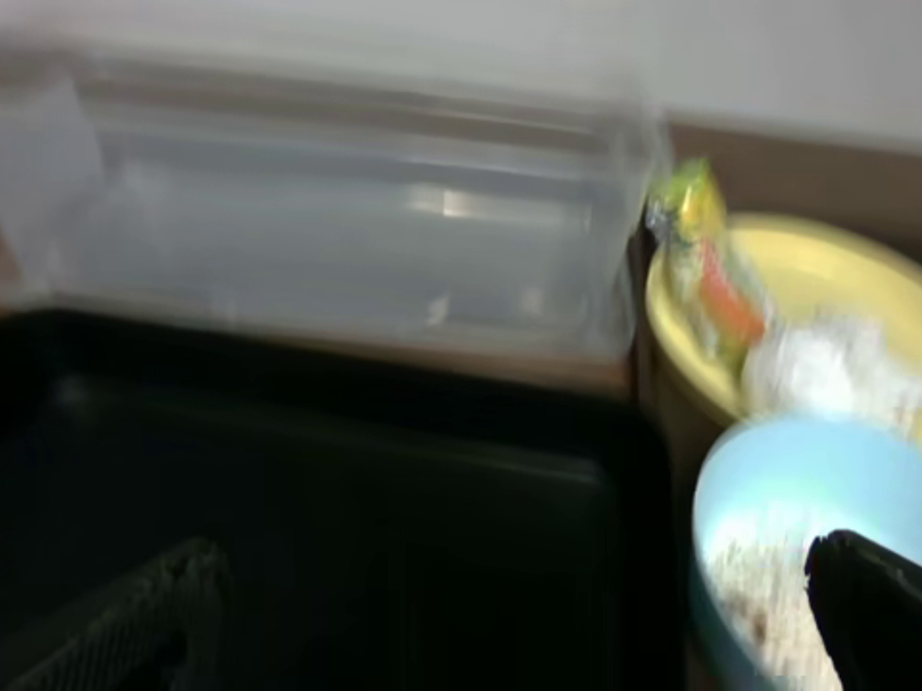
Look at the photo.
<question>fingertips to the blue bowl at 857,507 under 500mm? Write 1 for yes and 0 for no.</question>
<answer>1</answer>
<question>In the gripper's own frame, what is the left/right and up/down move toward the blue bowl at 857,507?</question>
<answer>144mm right, 103mm down</answer>
